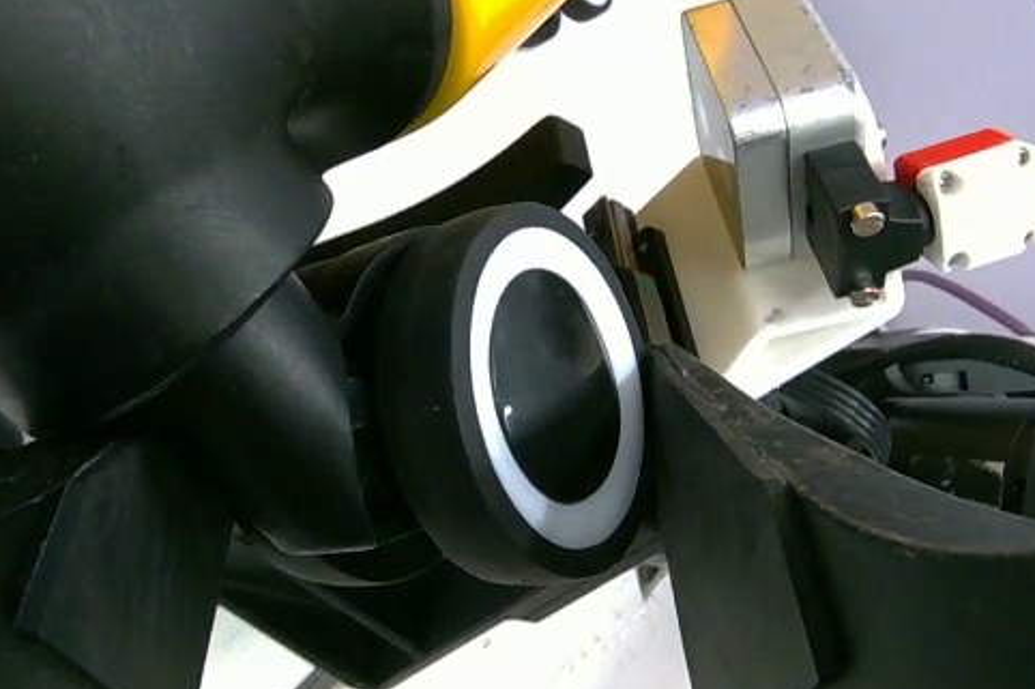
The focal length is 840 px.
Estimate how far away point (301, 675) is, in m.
0.329
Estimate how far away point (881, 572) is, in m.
0.064
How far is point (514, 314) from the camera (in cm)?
12.3
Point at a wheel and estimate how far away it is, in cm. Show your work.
Location: (507, 338)
Edge pixels: (496, 210), (523, 582)
Size in pixels = sqrt((523 - 496)**2 + (582 - 210)**2) = 373 px
Physical size ~ 5.3 cm
Distance = focal length * physical size / size in pixels = 840 * 5.3 / 373 = 11.9 cm
